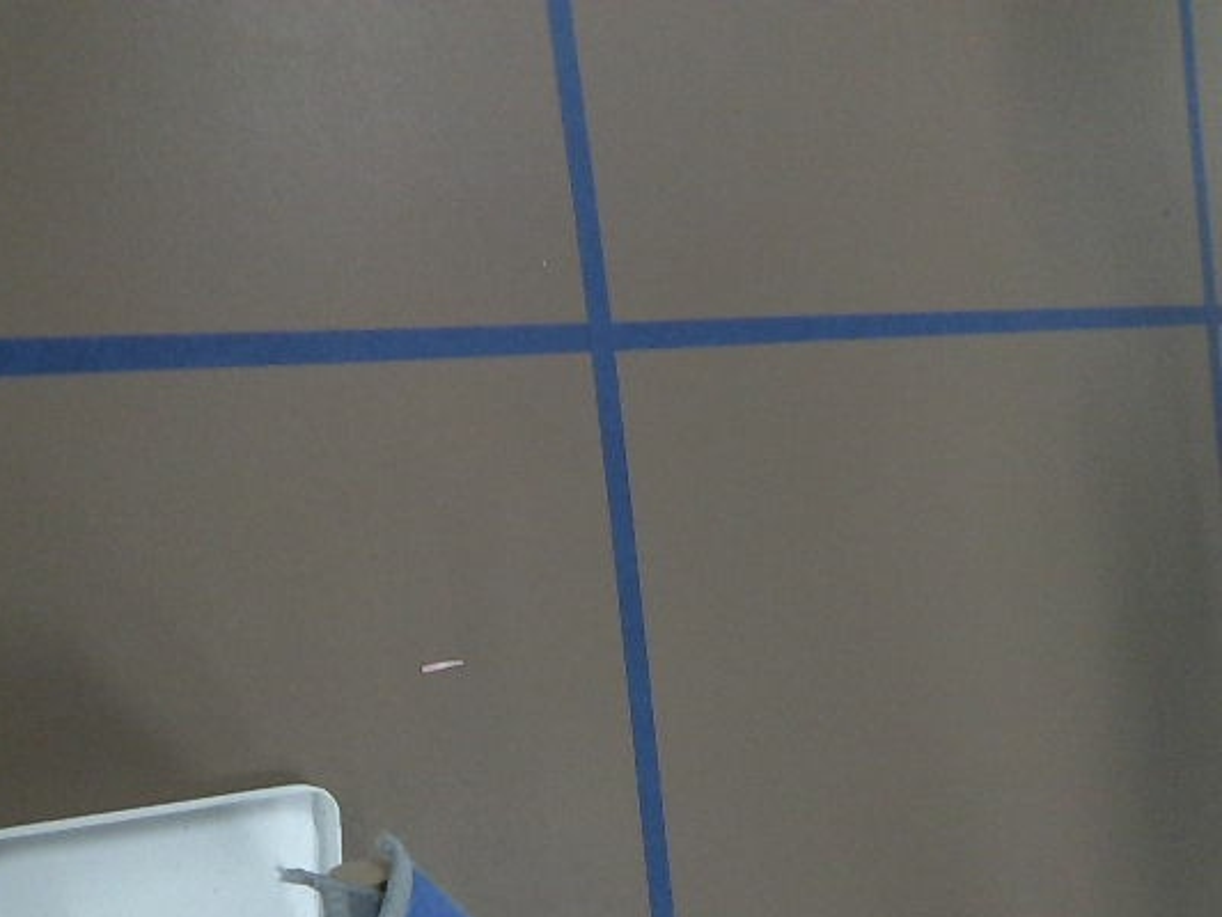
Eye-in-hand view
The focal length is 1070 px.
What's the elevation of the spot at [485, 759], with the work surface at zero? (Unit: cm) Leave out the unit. 0.0
